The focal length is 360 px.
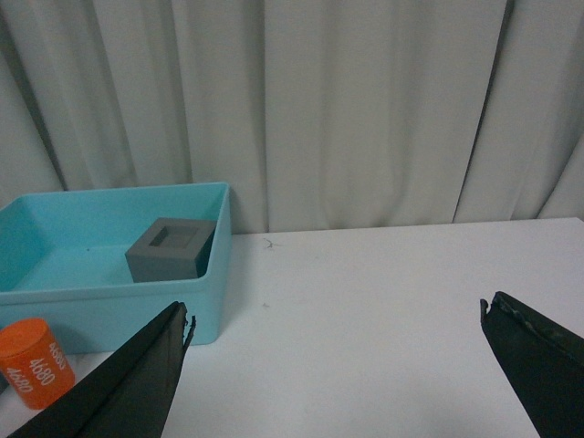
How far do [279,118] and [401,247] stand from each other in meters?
0.280

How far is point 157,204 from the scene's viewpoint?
569 millimetres

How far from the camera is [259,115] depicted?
1.704ft

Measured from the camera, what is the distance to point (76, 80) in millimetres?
471

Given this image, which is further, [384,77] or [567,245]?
[567,245]

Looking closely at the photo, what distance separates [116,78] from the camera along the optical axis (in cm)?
47.2

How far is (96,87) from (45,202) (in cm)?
20.1

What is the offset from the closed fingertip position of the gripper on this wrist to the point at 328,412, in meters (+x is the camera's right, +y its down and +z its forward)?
(0.028, 0.163, 0.252)

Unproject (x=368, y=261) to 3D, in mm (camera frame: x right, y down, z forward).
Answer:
(116, 58, 556)

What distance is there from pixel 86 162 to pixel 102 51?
15.8 centimetres

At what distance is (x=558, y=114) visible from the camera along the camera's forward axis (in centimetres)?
53.7

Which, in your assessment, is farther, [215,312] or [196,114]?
[196,114]

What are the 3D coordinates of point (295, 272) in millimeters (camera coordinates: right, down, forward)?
(4, 72, 537)

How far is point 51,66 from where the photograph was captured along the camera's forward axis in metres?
0.473

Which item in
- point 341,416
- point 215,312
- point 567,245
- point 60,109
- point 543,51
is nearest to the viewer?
point 341,416

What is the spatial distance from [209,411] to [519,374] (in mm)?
338

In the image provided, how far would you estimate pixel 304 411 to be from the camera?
1.162 feet

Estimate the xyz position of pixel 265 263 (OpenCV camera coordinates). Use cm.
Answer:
(-4.0, 6.1, 55.7)

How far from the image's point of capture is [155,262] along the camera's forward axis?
436 mm

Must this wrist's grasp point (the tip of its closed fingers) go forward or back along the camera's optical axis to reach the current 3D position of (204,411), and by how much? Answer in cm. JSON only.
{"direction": "forward", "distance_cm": 25.6}

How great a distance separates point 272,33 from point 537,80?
1.195 ft

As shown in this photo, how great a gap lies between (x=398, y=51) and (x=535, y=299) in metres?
0.379

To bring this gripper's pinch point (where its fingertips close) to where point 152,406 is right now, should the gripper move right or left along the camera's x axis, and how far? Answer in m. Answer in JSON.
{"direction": "left", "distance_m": 0.039}

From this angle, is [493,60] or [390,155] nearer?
[493,60]

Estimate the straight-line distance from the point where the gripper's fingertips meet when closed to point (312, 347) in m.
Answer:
0.344

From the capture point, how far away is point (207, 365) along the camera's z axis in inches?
15.85

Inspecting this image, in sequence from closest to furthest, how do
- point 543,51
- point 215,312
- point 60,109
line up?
point 215,312
point 543,51
point 60,109
